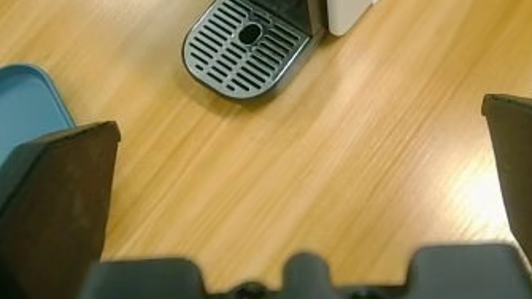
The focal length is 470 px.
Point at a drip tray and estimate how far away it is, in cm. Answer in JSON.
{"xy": [240, 50], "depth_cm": 35.4}
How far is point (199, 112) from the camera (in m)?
0.369
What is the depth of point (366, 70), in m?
0.367
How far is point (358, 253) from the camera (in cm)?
32.5
